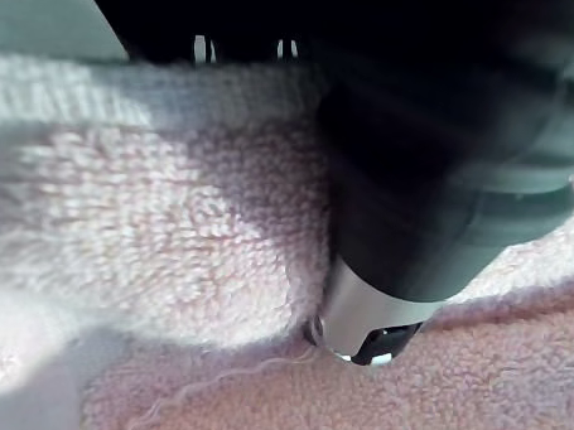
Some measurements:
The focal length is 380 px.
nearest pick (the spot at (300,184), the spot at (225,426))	spot at (300,184)
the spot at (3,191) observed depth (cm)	8
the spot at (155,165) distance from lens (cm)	8
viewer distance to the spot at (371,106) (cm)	6
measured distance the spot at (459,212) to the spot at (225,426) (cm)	8
